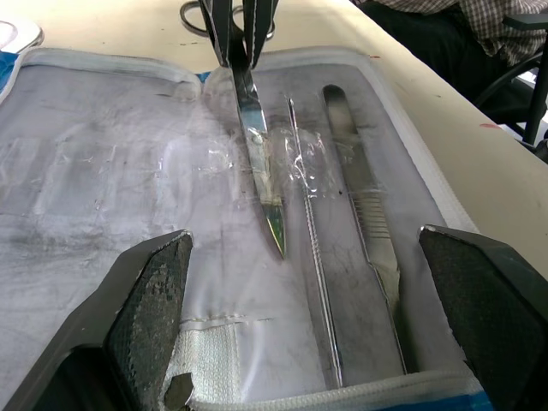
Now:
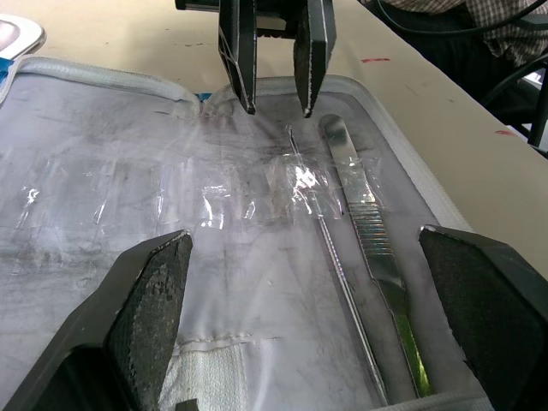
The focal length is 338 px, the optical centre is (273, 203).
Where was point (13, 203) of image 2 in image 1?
[18, 192]
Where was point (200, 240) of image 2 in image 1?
[198, 221]
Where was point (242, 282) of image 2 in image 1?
[238, 265]
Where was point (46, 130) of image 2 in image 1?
[50, 117]
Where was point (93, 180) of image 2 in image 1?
[96, 166]
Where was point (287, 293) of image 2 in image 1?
[281, 275]
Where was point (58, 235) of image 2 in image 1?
[62, 221]
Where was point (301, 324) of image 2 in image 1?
[294, 306]
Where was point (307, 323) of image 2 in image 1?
[300, 304]
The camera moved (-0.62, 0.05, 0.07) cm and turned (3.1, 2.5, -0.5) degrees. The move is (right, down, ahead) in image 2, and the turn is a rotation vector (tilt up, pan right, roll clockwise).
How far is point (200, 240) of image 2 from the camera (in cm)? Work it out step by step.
Match in image 1: (198, 221)
Lens distortion: small
Without the rotation = (198, 221) rotated by (-3.1, -2.5, 0.5) degrees = (182, 239)
Parallax in x = 182 − 200 = -18 px
Pixels from centre = 182 − 273 = -91 px
Depth = (focal length × move right − pixels from centre × move ahead) / parallax = (338 × (-0.62) − (-91) × 0.07) / (-18) = (-209.56 − (-6.37)) / (-18) = -203.19 / (-18) = 11.3 cm
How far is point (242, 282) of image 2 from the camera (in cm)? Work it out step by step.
Match in image 1: (238, 265)
Lens distortion: small
Without the rotation = (238, 265) rotated by (-3.1, -2.5, 0.5) degrees = (222, 284)
Parallax in x = 222 − 242 = -20 px
Pixels from centre = 222 − 273 = -51 px
Depth = (focal length × move right − pixels from centre × move ahead) / parallax = (338 × (-0.62) − (-51) × 0.07) / (-20) = (-209.56 − (-3.57)) / (-20) = -205.99 / (-20) = 10.3 cm
